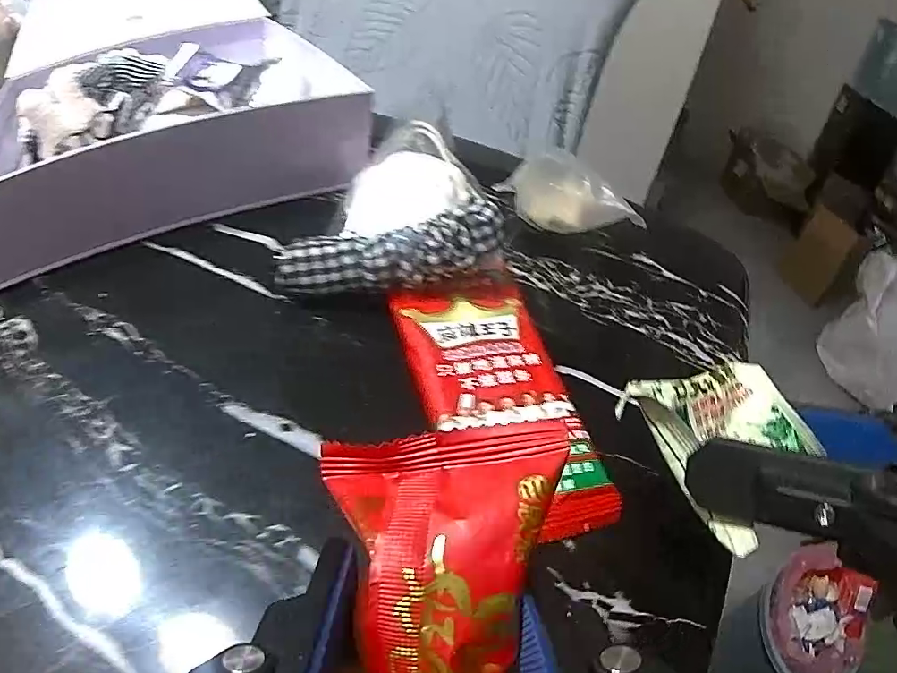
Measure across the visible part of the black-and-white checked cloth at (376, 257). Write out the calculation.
Physical span ≈ 9.7 cm
Edge pixels: (277, 285), (504, 222)
Span in the image = √((504 - 277)² + (285 - 222)²) = 236 px
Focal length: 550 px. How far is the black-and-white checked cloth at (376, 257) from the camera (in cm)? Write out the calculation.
Distance = focal length · physical span / span in the image = 550 · 9.7 / 236 = 22.6 cm
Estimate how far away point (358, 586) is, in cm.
10.4
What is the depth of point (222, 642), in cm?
14.1
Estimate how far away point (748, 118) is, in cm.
191.9
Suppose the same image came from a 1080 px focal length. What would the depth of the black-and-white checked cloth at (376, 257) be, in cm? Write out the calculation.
Distance = focal length · physical span / span in the image = 1080 · 9.7 / 236 = 44.4 cm
